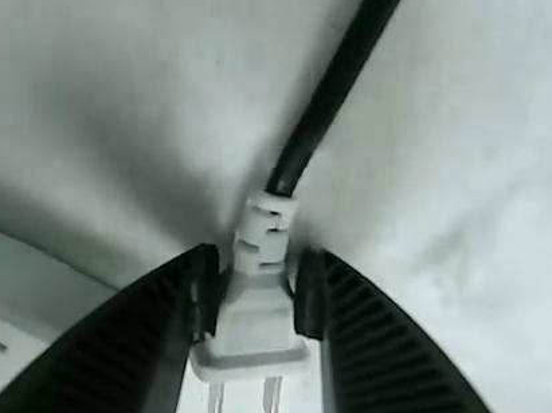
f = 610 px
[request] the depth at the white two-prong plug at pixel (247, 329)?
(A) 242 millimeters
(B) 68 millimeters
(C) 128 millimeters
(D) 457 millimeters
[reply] (C)
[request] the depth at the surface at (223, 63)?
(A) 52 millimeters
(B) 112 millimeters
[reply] (B)
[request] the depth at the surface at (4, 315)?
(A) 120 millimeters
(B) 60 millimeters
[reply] (A)
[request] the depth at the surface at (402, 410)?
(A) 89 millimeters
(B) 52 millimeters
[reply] (A)
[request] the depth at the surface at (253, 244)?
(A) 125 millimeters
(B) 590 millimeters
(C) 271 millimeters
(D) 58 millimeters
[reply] (A)
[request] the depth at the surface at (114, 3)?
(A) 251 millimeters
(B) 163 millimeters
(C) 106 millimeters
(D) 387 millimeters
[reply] (C)
